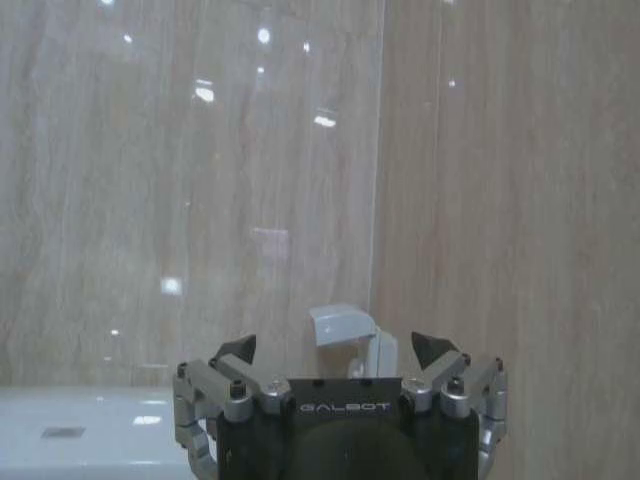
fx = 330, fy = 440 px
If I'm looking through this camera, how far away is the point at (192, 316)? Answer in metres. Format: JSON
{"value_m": 0.630}
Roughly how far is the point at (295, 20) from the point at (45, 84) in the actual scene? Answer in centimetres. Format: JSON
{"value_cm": 47.6}
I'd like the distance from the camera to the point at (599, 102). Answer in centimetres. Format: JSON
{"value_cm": 25.4}
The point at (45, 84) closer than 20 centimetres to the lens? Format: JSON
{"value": false}
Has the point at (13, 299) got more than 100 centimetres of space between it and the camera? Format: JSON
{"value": false}
